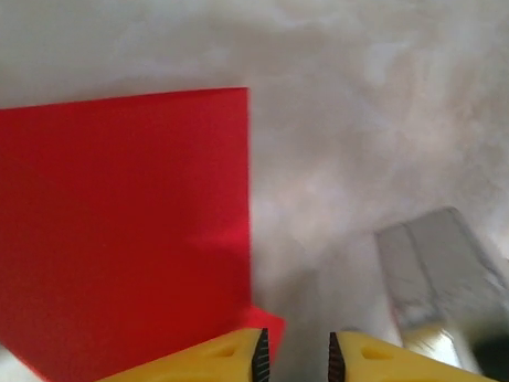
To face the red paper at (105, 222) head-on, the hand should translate 0.042 m left and 0.025 m up.
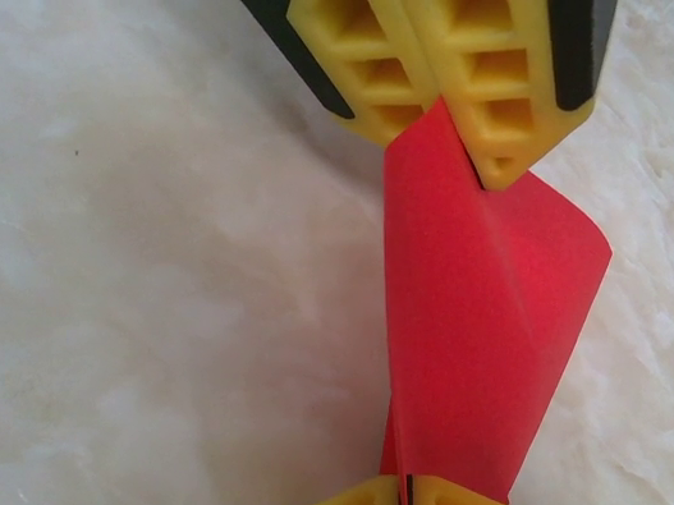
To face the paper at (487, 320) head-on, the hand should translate 0.018 m right and 0.024 m up.
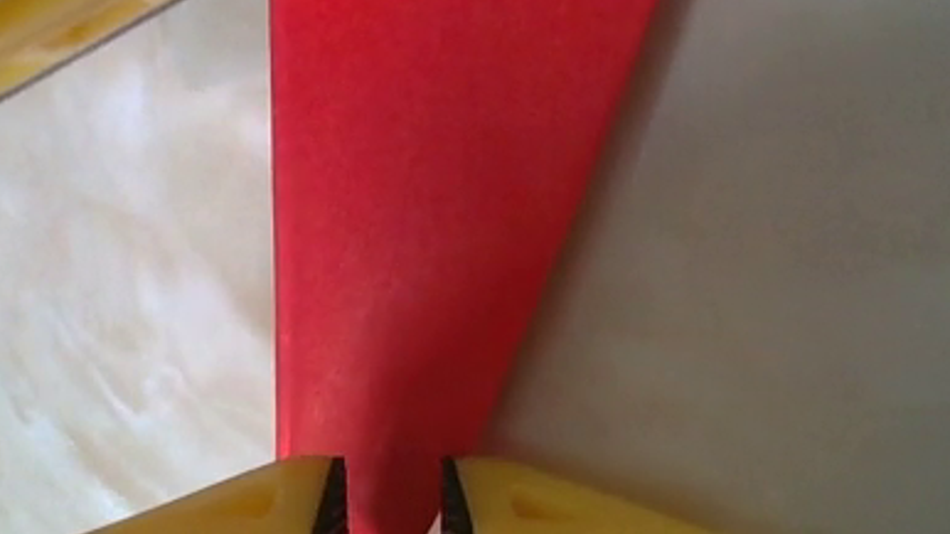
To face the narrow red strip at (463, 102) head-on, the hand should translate 0.006 m right and 0.039 m up.
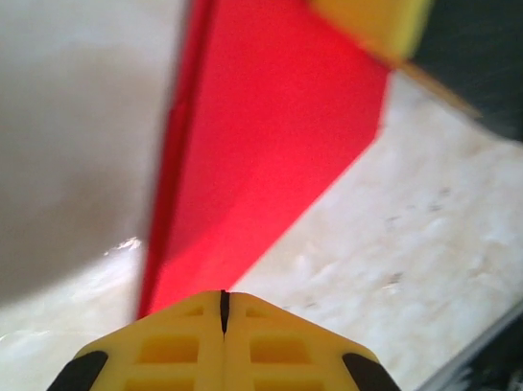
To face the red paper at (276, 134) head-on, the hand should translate 0.017 m right and 0.028 m up.
